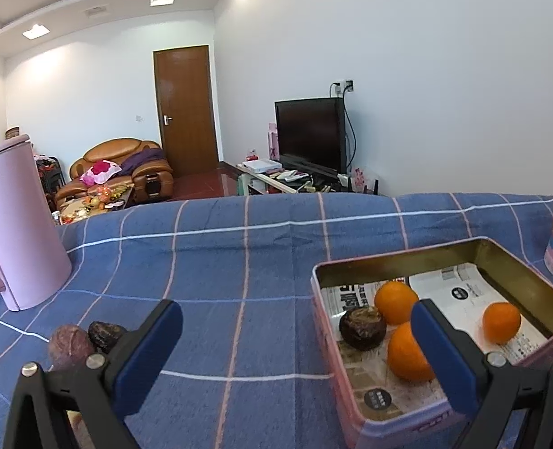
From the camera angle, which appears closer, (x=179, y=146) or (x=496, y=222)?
(x=496, y=222)

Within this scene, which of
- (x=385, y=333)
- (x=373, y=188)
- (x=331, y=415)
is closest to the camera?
(x=331, y=415)

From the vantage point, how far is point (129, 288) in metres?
0.28

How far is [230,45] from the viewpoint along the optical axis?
3031mm

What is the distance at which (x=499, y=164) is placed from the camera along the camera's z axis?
79.5 cm

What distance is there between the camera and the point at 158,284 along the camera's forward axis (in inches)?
11.40

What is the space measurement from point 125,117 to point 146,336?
14.266 ft

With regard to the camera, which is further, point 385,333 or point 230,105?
point 230,105

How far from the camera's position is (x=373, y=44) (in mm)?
1187

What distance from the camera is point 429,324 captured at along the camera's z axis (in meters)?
0.09

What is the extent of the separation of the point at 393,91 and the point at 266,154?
172.1cm

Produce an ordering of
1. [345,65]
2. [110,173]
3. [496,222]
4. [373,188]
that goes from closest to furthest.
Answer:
1. [496,222]
2. [373,188]
3. [345,65]
4. [110,173]

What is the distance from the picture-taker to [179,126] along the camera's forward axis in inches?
153.43

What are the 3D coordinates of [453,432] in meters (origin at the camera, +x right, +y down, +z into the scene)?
(0.108, 0.133, 0.108)

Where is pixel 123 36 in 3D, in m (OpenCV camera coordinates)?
(-2.385, -2.821, 2.970)

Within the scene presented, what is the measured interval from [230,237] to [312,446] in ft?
0.76

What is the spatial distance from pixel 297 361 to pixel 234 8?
12.390 feet

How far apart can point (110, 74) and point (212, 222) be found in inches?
169.80

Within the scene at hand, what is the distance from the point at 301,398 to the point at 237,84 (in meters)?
3.50

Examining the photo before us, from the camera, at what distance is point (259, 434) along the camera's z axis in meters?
0.14

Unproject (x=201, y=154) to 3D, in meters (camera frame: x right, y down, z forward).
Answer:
(-1.217, -1.117, 4.198)

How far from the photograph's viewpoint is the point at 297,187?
1638mm

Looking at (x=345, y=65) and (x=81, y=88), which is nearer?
(x=345, y=65)
